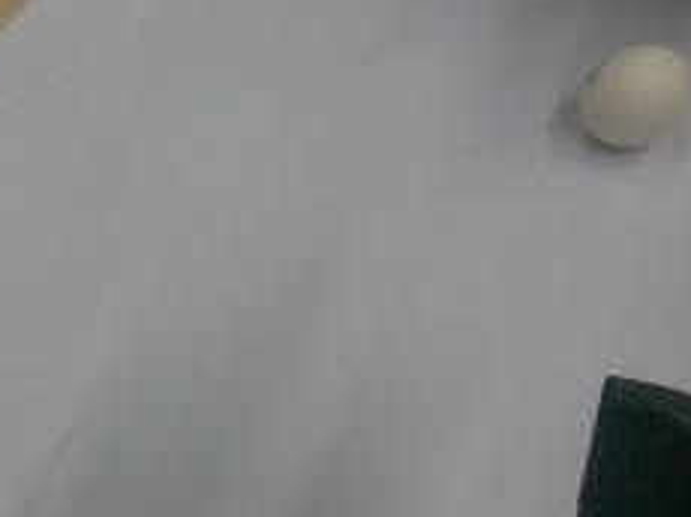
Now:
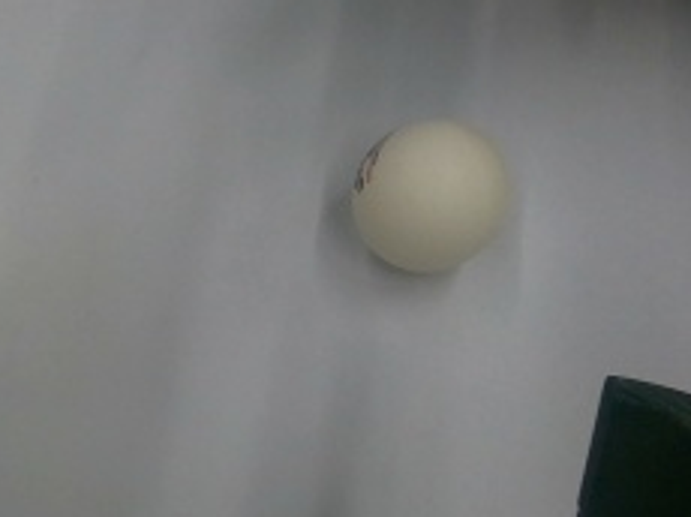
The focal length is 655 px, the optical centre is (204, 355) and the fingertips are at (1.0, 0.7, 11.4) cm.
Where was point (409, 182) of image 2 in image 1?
[625, 76]
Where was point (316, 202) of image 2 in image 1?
[554, 101]
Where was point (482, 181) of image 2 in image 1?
[676, 81]
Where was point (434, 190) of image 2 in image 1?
[641, 82]
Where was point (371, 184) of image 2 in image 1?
[599, 78]
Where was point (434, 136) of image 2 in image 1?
[649, 50]
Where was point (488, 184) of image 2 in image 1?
[680, 83]
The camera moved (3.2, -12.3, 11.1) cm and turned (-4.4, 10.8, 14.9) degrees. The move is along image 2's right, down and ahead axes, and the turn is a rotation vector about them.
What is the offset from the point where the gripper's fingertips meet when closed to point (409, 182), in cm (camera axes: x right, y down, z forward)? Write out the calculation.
Same point in image 1: (625, 76)
Lens distortion: small
Without the rotation = (625, 76) rotated by (4.4, -10.8, -14.9) degrees = (397, -38)
Disparity in y = -38 - 182 = -220 px
Pixels from centre = -38 - 355 = -393 px
Depth = (focal length × move down - pixels from centre × move ahead) / disparity = (655 × (-12.3) - (-393) × 11.1) / (-220) = (-8056.5 - (-4362.3)) / (-220) = -3694.2 / (-220) = 16.8 cm
Right of the camera = (x - centre x) × depth / focal length = (409 - 204) × 16.8 / 655 = 5.3 cm
Down from the camera = (y - centre y) × depth / focal length = (182 - 355) × 16.8 / 655 = -4.4 cm
From the fingertips = (right, down, depth) - fingertips = (5.3, -4.4, 16.8) - (1.0, 0.7, 11.4) = (4.3, -5.1, 5.4) cm
Is that point where the fingertips would close? no
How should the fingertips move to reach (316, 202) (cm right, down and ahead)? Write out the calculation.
Same point in image 1: (554, 101)
Lens distortion: small
Without the rotation = (554, 101) rotated by (4.4, -10.8, -14.9) degrees = (341, -3)
Disparity in y = -3 - 202 = -205 px
Pixels from centre = -3 - 355 = -358 px
Depth = (focal length × move down - pixels from centre × move ahead) / disparity = (655 × (-12.3) - (-358) × 11.1) / (-205) = (-8056.5 - (-3973.8)) / (-205) = -4082.7 / (-205) = 19.9 cm
Right of the camera = (x - centre x) × depth / focal length = (316 - 204) × 19.9 / 655 = 3.4 cm
Down from the camera = (y - centre y) × depth / focal length = (202 - 355) × 19.9 / 655 = -4.6 cm
From the fingertips = (right, down, depth) - fingertips = (3.4, -4.6, 19.9) - (1.0, 0.7, 11.4) = (2.4, -5.3, 8.5) cm
Is that point where the fingertips would close? no
